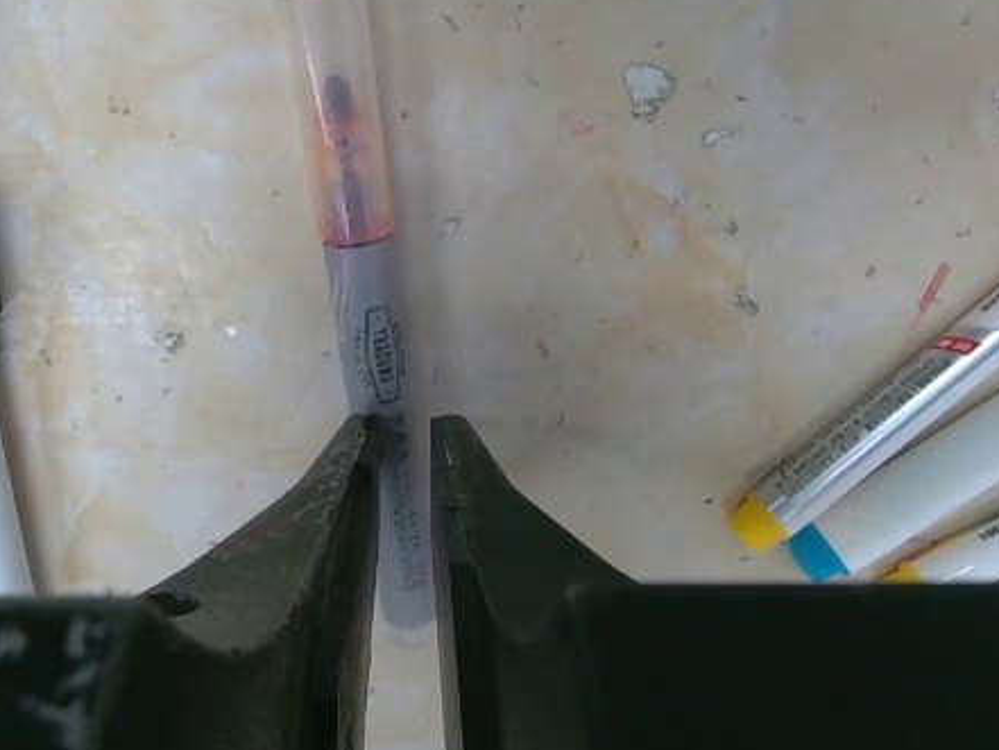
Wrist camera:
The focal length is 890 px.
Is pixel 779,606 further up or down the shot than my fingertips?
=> Pixel 779,606 is further down in the shot.
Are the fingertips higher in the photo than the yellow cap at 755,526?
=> Yes.
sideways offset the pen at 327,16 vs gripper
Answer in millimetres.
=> Looks like 12 millimetres left.
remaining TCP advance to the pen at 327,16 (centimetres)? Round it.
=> Roughly 4 centimetres.
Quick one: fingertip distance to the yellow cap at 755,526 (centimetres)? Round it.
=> 7 centimetres from the fingertips.
